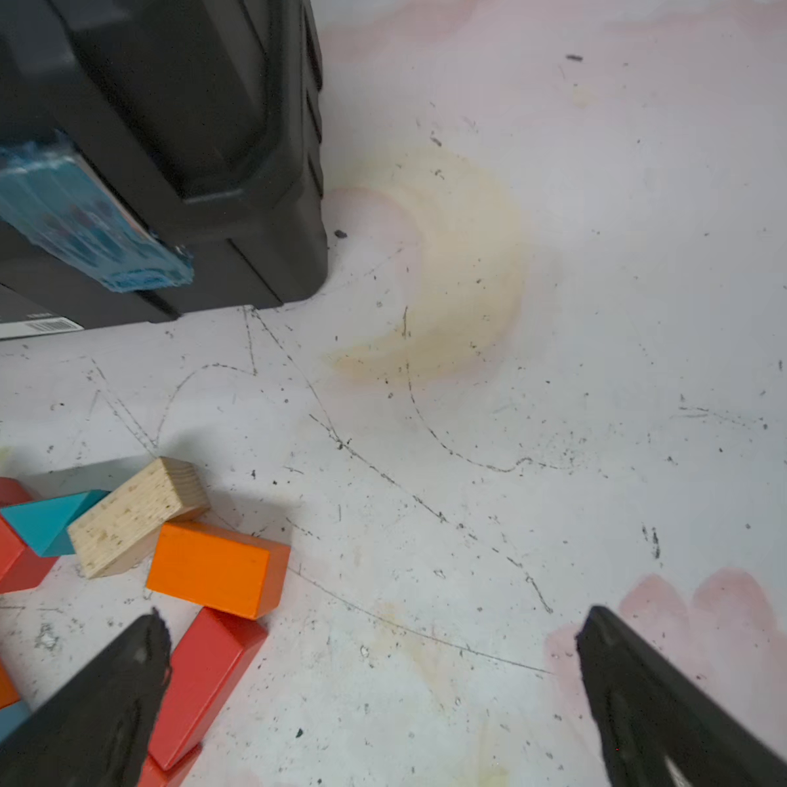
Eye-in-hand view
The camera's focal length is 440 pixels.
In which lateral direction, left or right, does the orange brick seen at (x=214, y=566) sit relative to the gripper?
left
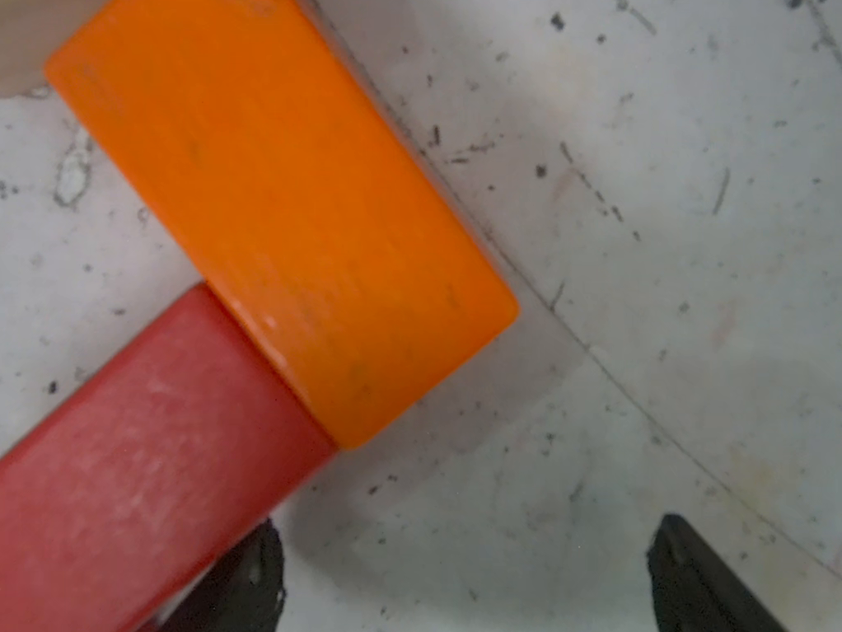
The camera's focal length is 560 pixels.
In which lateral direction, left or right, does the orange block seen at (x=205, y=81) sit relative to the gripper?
left
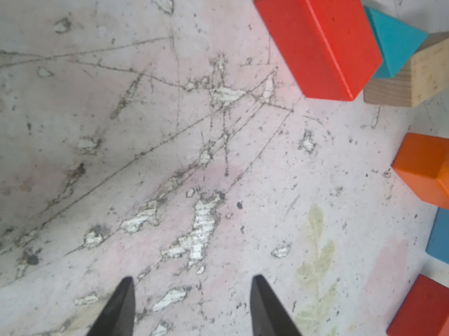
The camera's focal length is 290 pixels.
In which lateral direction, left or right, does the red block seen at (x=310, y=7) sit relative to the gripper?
right
